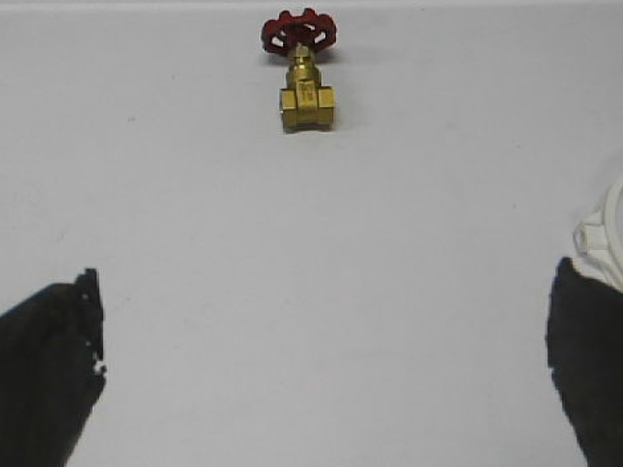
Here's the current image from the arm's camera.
Estimate the camera's range to pixel column 196, row 7.
Answer: The depth is 47.6 cm.
Tell me the distance from the viewpoint to pixel column 87, row 140.
Answer: Roughly 41.7 cm.
What's the depth of pixel column 533, row 323 in this frame?
Answer: Close to 37.5 cm.
Need the closer of pixel column 537, row 367 and pixel column 417, row 160 to the camera.
Answer: The closer one is pixel column 537, row 367.
Looking at this photo, what's the depth of pixel column 93, row 187?
Answer: The depth is 40.1 cm.
how far is it pixel column 93, row 187 to pixel column 87, row 140
Answer: Around 3.6 cm, point to point.
